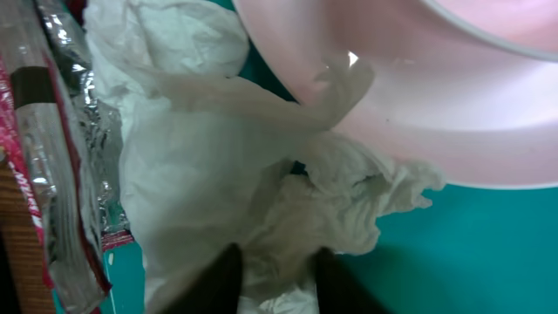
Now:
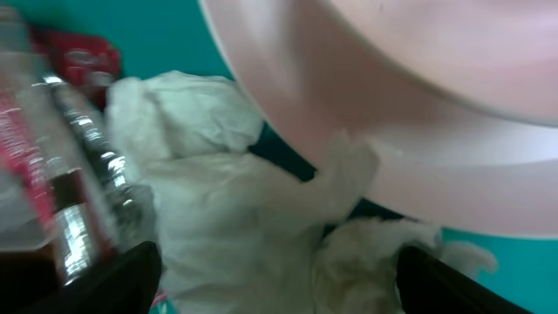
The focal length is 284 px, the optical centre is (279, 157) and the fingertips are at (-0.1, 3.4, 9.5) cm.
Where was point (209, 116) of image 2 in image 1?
[193, 42]
